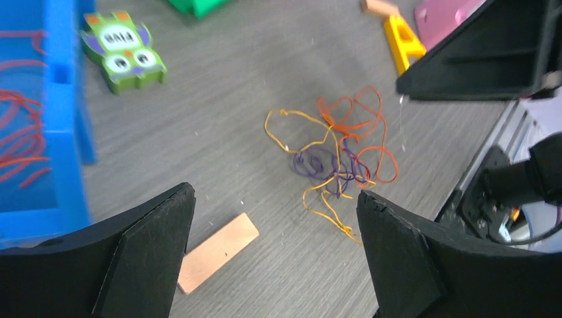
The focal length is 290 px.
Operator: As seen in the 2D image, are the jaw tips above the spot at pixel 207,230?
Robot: yes
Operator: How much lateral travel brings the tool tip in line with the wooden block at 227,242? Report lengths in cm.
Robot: 4.1 cm left
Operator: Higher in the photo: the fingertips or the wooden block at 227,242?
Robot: the fingertips
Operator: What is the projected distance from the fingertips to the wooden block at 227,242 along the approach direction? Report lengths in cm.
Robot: 1.8 cm
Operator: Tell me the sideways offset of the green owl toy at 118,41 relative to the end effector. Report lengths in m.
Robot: 0.139 m left
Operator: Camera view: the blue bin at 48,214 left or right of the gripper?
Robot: left
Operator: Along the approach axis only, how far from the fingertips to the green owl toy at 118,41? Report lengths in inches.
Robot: 6.2 in
